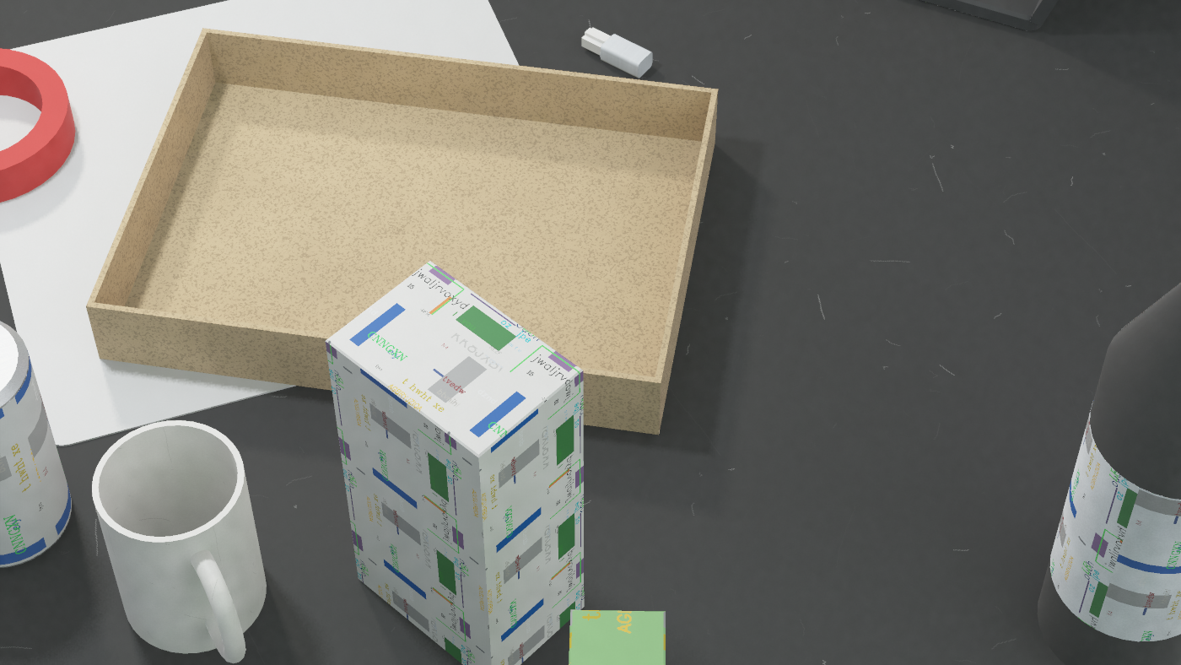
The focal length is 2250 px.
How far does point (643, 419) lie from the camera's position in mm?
1151

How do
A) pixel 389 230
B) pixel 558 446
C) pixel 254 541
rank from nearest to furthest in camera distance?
pixel 558 446 → pixel 254 541 → pixel 389 230

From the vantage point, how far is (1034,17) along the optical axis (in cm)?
134.7

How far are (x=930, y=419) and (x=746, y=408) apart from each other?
3.74 inches

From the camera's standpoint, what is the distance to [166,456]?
106.4 cm

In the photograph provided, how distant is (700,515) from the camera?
112.8 centimetres

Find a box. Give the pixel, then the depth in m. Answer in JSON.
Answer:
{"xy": [461, 467], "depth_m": 0.941}

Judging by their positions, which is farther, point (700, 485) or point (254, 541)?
point (700, 485)

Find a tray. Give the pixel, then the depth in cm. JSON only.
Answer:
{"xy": [396, 185], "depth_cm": 127.0}

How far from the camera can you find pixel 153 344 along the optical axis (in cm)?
117.5

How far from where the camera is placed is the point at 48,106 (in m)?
1.28

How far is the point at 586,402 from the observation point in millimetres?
1149

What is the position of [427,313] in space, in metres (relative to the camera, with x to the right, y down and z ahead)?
(-0.071, -0.008, 0.973)

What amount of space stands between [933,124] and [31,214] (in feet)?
1.70

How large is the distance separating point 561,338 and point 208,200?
22.3 cm

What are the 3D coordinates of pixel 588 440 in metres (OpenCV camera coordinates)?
(-0.001, 0.056, 1.158)

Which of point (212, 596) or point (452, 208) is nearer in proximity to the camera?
point (212, 596)

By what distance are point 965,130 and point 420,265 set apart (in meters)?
0.33

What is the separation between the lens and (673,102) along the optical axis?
127.3cm
